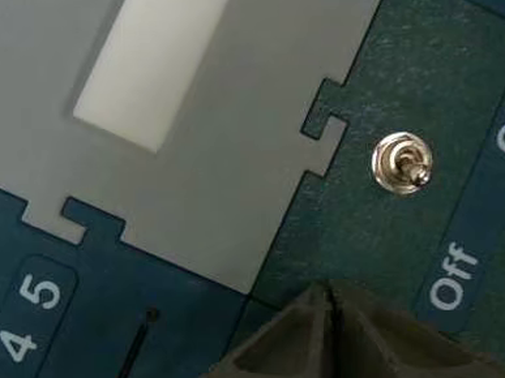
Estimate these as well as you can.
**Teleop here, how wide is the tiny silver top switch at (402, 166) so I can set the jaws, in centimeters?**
About 1.7 centimeters

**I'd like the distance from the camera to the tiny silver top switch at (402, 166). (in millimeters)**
About 154 millimeters

